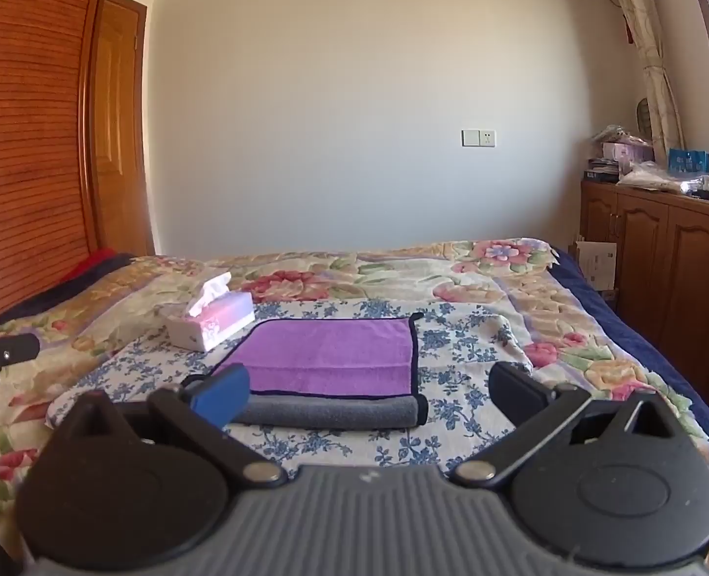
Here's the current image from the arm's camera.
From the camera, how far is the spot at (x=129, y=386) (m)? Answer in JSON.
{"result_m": 0.40}
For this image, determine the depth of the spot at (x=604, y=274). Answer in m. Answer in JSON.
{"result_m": 1.23}
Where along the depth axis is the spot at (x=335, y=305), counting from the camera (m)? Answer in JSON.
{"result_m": 0.66}
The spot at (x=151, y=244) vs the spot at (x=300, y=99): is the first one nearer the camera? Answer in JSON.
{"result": false}
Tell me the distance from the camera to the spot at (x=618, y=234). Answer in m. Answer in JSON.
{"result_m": 1.16}
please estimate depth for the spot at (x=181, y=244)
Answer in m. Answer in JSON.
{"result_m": 1.86}
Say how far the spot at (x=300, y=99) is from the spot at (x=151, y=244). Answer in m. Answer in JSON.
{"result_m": 1.14}
